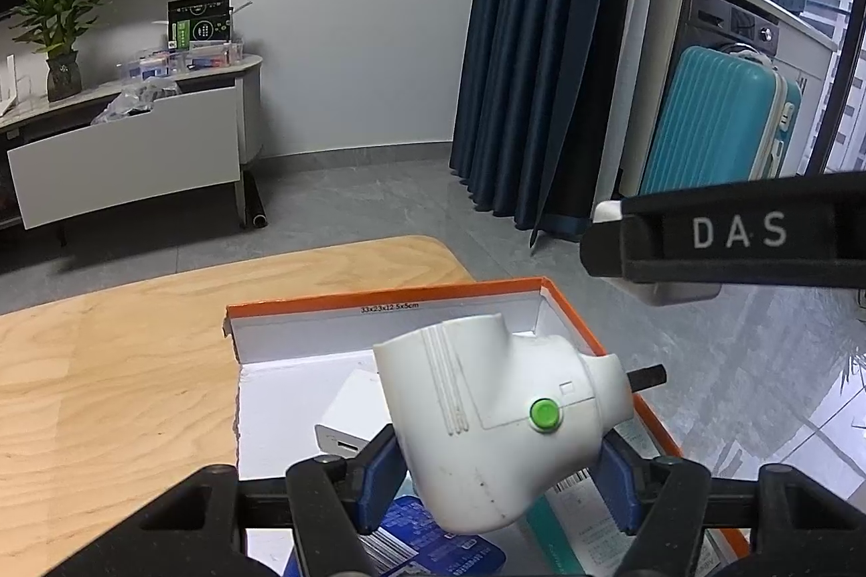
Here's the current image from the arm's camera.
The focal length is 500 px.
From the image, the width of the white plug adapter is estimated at 6.6 centimeters.
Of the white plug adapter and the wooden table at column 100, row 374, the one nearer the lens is the white plug adapter.
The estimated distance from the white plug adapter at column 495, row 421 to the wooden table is 29.5 centimeters.
